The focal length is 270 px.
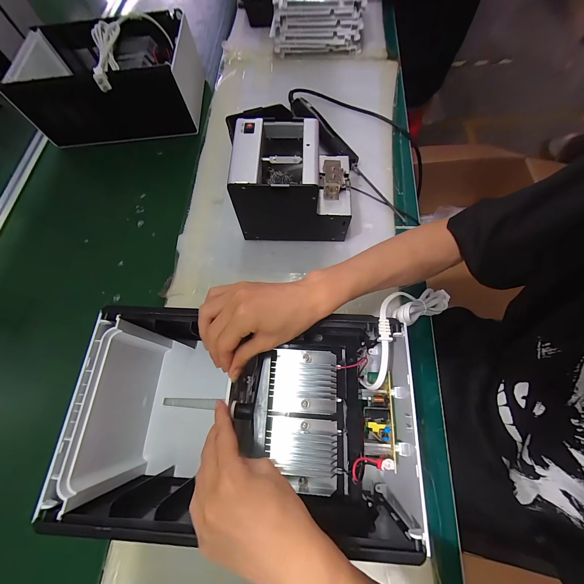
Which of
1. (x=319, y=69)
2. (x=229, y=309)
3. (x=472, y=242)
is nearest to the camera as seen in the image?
(x=229, y=309)

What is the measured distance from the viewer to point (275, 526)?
0.631 feet

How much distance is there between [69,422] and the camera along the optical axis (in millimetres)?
270

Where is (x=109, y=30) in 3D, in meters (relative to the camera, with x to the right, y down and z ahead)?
(-0.373, -0.535, 0.543)

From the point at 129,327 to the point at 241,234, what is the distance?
0.240 meters

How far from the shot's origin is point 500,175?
97.5cm

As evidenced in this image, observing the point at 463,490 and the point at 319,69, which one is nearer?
the point at 463,490

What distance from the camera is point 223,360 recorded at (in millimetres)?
259

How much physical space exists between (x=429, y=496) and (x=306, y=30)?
3.076 ft

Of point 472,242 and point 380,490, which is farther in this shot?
point 380,490

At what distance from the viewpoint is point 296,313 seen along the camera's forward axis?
25.6 centimetres

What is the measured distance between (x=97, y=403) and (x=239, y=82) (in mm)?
752

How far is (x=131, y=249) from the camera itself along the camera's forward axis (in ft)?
1.704

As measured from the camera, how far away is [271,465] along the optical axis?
0.767ft

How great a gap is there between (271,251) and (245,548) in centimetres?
38.4

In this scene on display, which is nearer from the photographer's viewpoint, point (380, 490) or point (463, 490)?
point (380, 490)

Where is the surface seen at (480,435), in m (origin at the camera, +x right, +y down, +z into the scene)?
(0.259, 0.197, 0.364)

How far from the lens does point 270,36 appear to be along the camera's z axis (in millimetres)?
638

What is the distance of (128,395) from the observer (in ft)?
1.133

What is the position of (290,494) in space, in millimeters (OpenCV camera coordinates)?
(-1, 165, 216)

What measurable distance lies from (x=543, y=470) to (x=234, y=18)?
109.1 centimetres

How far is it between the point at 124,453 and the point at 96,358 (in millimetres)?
136

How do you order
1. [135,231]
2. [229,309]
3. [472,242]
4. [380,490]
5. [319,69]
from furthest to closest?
[319,69] > [135,231] > [380,490] > [472,242] > [229,309]
